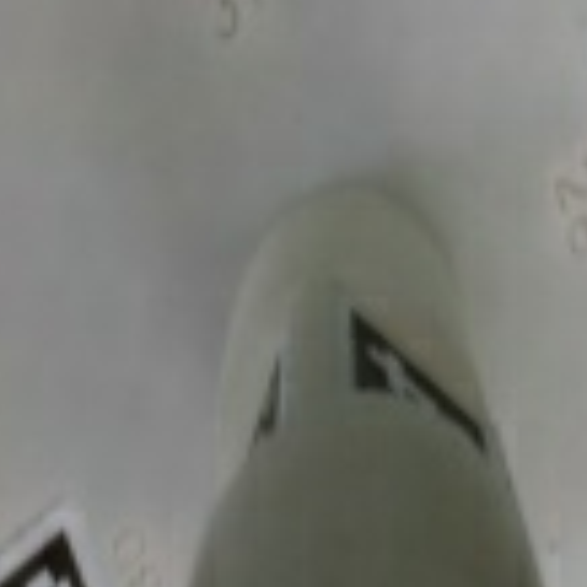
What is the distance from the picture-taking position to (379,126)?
0.460 feet

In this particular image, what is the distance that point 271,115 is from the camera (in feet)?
0.46

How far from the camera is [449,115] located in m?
0.14

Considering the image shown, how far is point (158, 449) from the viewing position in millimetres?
152

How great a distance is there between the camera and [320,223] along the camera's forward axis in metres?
0.14

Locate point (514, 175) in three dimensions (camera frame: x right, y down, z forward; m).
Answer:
(0.037, -0.011, 0.141)

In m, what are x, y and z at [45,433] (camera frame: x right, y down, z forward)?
(-0.044, 0.014, 0.152)

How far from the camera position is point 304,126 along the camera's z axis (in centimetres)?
14.1

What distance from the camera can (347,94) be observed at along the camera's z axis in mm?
139

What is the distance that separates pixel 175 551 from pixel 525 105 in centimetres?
7.6

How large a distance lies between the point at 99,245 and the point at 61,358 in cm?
1.4

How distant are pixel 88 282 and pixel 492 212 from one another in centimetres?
6.9

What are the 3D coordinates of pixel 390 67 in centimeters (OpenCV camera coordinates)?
(1.6, -2.1, 13.8)

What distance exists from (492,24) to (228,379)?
2.13 inches

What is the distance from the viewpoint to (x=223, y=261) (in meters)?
0.14

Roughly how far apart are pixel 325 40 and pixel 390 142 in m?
0.01

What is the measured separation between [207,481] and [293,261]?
0.03 meters

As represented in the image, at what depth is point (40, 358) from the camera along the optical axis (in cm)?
14.9
